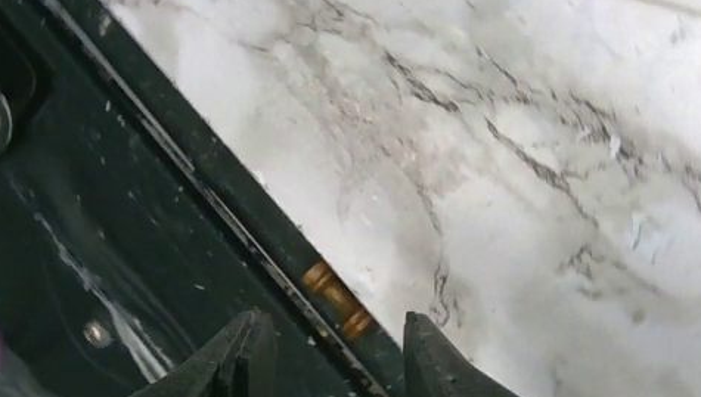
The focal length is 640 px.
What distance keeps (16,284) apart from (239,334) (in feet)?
0.67

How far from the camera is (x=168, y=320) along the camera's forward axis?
0.26 metres

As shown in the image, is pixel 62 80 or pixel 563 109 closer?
pixel 563 109

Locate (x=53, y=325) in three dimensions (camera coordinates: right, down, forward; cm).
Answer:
(-13.1, 5.6, 28.1)

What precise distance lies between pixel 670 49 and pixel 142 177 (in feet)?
0.63

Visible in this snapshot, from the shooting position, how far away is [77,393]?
0.924ft

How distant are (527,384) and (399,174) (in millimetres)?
84

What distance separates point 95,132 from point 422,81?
0.449ft

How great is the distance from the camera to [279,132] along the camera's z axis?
0.768ft

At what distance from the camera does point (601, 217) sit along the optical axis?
0.651 feet

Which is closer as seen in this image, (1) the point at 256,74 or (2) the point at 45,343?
(1) the point at 256,74

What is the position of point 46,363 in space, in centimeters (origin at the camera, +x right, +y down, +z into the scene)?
(-13.8, 7.5, 28.6)

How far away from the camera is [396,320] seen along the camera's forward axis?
0.742ft

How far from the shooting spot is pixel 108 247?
0.27m

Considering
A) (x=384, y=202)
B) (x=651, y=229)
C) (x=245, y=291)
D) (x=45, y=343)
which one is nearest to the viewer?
(x=651, y=229)

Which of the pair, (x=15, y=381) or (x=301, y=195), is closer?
(x=301, y=195)

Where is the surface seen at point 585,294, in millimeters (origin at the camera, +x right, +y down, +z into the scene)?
(75, 31, 203)

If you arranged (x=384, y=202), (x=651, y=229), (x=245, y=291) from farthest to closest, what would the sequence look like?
(x=245, y=291)
(x=384, y=202)
(x=651, y=229)

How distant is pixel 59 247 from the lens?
27.4 centimetres

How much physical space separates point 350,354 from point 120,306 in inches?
4.04

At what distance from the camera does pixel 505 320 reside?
0.699 feet

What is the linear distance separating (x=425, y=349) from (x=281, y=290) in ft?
0.44

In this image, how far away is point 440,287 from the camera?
22.0cm
